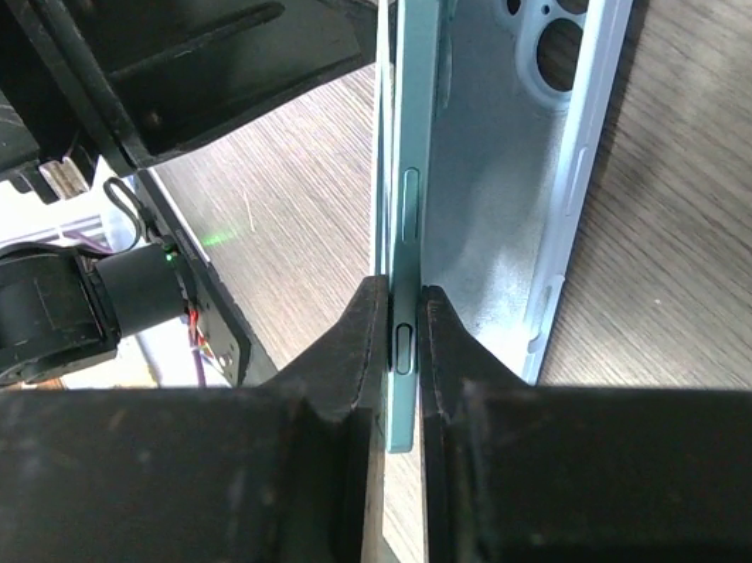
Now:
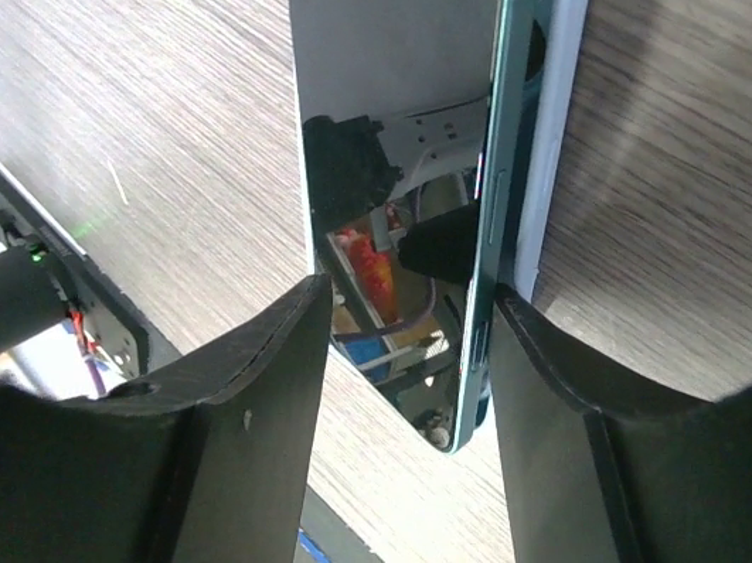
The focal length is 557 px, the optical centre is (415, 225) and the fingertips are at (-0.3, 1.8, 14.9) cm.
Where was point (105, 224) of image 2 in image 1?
[231, 241]
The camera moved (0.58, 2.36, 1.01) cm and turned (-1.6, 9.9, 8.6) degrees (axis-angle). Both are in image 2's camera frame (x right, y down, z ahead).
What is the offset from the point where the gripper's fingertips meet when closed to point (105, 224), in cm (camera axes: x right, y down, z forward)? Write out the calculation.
In image 1: (231, 241)
Lens distortion: small
Without the rotation = (231, 241) rotated by (1.6, -9.9, -8.6) degrees = (121, 263)
Shift in y = 263 - 224 = 39 px
Pixels from centre = 263 - 225 = 38 px
Depth = (focal length × move down - pixels from centre × move ahead) / shift = (557 × 2.36 - 38 × 1.01) / 39 = (1314.52 - 38.38) / 39 = 1276.14 / 39 = 32.7 cm
Right of the camera ≈ -18.5 cm
Down from the camera ≈ -0.1 cm
Offset = (right, down, depth) - fingertips = (-18.5, -0.1, 32.7) - (-0.3, 1.8, 14.9) = (-18.2, -1.9, 17.8) cm
Would the fingertips close on that exact spot? no
